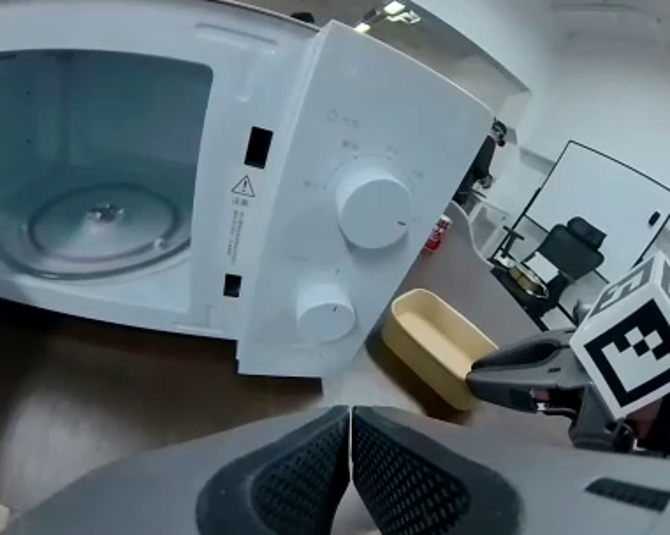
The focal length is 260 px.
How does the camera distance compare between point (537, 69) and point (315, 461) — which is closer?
point (315, 461)

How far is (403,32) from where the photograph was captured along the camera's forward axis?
330.2cm

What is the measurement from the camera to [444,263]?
614 mm

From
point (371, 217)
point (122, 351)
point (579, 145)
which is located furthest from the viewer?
point (579, 145)

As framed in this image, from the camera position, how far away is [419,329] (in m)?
0.36

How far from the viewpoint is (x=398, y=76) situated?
10.0cm

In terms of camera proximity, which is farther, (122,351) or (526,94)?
(526,94)

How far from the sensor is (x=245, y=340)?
18.7cm

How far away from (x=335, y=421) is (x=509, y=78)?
3769 millimetres

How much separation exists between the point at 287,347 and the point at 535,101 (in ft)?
12.56

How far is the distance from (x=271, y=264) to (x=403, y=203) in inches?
3.12

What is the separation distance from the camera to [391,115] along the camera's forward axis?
0.360 ft

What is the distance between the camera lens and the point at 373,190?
0.384ft

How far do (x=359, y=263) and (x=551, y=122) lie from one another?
353.5cm

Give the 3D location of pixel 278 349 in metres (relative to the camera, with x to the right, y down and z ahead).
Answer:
(-0.044, 0.063, 0.198)

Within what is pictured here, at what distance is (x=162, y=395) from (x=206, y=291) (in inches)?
3.80

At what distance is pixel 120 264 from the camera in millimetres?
213

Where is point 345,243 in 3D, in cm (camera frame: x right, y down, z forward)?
(0.6, -1.3, 14.9)

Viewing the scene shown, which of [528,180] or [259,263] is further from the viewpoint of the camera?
[528,180]

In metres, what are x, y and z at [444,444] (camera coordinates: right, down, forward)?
(0.032, 0.052, 0.065)

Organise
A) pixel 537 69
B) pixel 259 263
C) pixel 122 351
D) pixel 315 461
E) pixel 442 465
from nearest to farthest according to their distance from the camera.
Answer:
1. pixel 442 465
2. pixel 315 461
3. pixel 259 263
4. pixel 122 351
5. pixel 537 69

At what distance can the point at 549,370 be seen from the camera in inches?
6.56

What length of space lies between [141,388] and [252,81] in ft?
0.77
